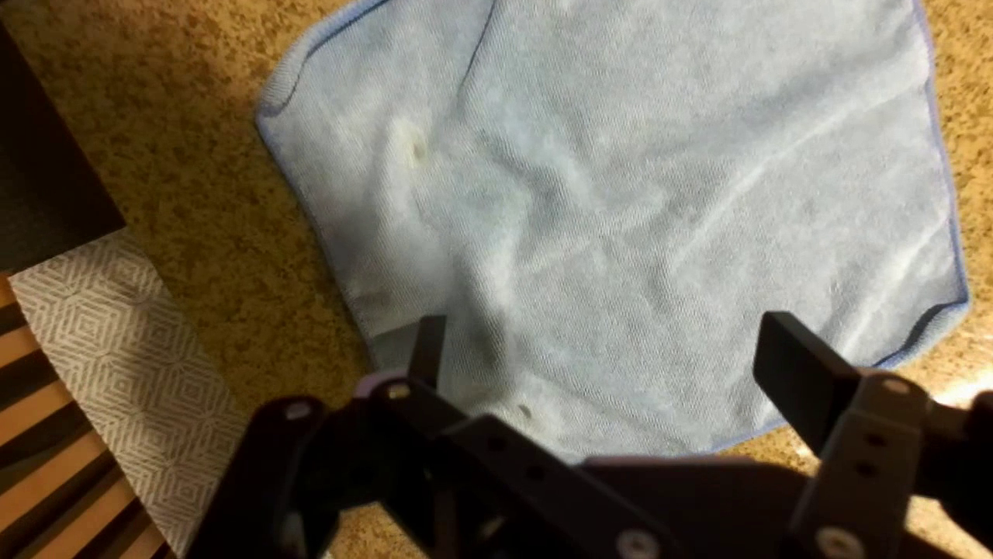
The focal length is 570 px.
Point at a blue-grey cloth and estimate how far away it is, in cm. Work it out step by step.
Position in the image: (621, 195)
Edges: (317, 230), (958, 230)
Size in the image = 958 - 317 = 641 px
True size: about 41.7 cm
Distance from the camera = focal length * true size / size in the image = 570 * 41.7 / 641 = 37.1 cm
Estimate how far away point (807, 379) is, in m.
0.135
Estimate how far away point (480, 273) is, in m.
0.367
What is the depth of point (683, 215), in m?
0.365
